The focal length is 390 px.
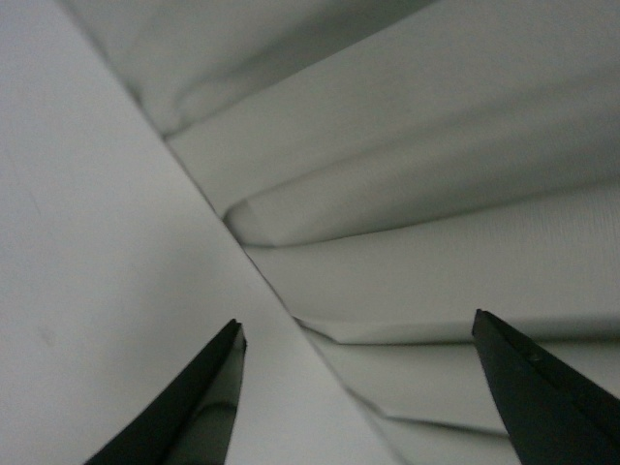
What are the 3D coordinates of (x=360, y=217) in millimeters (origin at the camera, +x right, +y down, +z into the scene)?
(40, -16, 305)

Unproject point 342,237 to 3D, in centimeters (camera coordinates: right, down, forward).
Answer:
(2.7, 0.1, 32.8)

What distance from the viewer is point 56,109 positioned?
30.2 centimetres

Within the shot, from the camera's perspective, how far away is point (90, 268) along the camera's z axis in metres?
0.30

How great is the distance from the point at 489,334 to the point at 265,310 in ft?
1.22

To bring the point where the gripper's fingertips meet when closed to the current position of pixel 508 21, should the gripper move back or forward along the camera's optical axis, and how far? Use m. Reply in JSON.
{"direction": "forward", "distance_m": 0.071}

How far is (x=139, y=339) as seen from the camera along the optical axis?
317 mm

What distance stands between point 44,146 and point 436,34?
284 millimetres

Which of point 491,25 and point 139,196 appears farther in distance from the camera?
point 139,196

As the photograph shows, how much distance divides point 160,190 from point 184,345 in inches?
5.76

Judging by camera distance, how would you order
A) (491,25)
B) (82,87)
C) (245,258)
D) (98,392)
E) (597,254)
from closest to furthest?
1. (491,25)
2. (597,254)
3. (98,392)
4. (82,87)
5. (245,258)

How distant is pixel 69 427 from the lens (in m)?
0.27

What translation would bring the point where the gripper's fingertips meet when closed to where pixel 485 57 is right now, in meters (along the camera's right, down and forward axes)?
(0.076, -0.109, 0.083)

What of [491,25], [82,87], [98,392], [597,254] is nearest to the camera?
[491,25]

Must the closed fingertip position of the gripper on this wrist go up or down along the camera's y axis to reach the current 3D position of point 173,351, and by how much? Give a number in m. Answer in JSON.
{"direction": "down", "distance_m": 0.079}

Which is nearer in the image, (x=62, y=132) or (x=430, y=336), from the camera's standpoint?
(x=62, y=132)

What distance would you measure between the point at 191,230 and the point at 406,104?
250 millimetres

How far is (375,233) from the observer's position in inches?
11.70

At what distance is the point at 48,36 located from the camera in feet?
1.02

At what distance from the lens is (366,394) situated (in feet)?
1.52

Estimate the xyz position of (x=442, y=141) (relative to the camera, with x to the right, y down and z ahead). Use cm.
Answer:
(8.0, -5.8, 23.4)

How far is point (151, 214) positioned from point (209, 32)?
16.7cm

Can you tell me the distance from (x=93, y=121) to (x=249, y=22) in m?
0.17

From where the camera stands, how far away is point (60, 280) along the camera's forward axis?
279mm

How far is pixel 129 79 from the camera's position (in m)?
0.35

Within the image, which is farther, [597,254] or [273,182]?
[273,182]

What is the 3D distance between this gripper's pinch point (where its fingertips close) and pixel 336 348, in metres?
0.35
